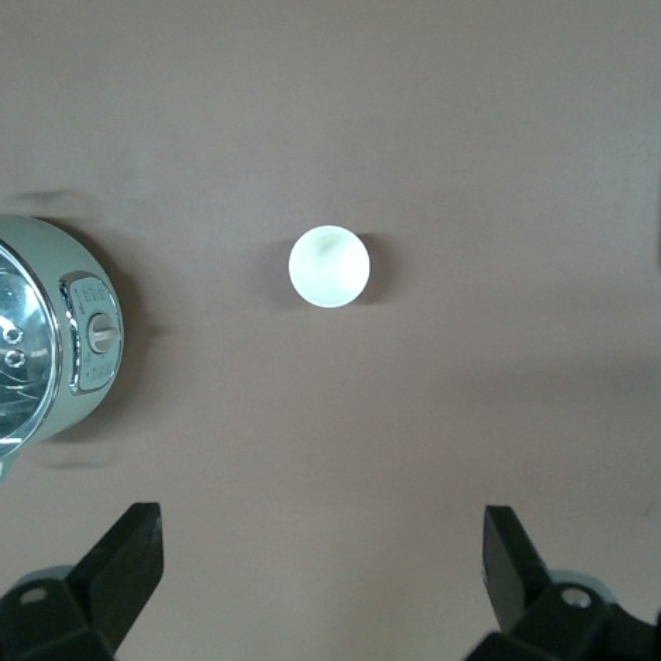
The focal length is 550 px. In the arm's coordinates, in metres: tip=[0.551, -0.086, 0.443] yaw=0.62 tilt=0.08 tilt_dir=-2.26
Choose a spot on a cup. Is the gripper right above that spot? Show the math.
Cup: at (327, 264)
Going straight down, the gripper lands at: (377, 341)
Gap right in the picture ~ -0.045 m
Gap up in the picture ~ 0.085 m
Picture right, in the arm's axes = (cos(yaw), sin(yaw)) = (cos(0.62), sin(0.62)) = (0.814, 0.581)
Picture up, in the arm's axes = (-sin(yaw), cos(yaw)) = (-0.581, 0.814)
Move = gap right * picture right + gap up * picture up = -0.045 * (0.814, 0.581) + 0.085 * (-0.581, 0.814) = (-0.086, 0.043) m
Goal = tip + move = (0.551, -0.086) + (-0.086, 0.043) = (0.465, -0.043) m
Distance to move = sqrt((-0.086)**2 + 0.043**2) = 0.096 m
Lined up (within 0.02 m)? 0.096 >= 0.02, so no
